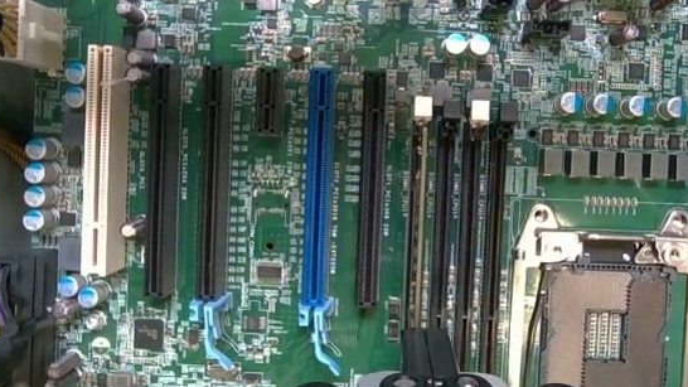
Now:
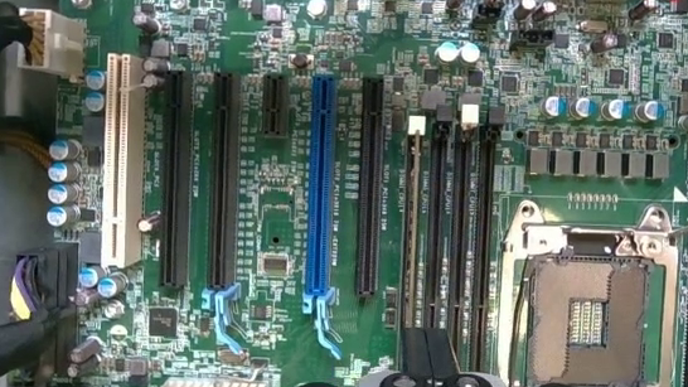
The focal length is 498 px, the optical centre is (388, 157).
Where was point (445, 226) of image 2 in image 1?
[452, 231]
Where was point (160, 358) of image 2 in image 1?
[146, 373]
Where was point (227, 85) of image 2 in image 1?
[217, 78]
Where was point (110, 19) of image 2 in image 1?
[92, 8]
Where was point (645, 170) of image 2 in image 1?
[668, 172]
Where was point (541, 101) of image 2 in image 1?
[555, 97]
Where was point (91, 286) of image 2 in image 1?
[71, 296]
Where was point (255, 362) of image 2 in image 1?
[247, 377]
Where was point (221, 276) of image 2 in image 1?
[210, 285]
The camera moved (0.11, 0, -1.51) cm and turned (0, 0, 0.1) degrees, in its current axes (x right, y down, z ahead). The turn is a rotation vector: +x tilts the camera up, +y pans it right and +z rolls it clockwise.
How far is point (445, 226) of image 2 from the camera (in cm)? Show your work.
Match in image 1: (452, 231)
Lens distortion: small
With the camera's turn undone = (452, 231) rotated by (0, 0, -0.1) degrees = (452, 231)
Shift in x = 452 - 445 = 7 px, too small to triangulate
Estimated depth ~ 21.2 cm
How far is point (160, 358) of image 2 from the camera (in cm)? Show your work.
Match in image 1: (146, 373)
Lens distortion: small
With the camera's turn undone = (146, 373) rotated by (0, 0, -0.1) degrees = (146, 373)
Shift in y = 373 - 358 = 15 px
Pixels from centre = 373 - 157 = 216 px
Depth = (focal length * move down - pixels from centre * move ahead) / shift = (498 * 0 - 216 * (-1.51)) / 15 = (0 - (-326.16)) / 15 = 326.16 / 15 = 21.7 cm
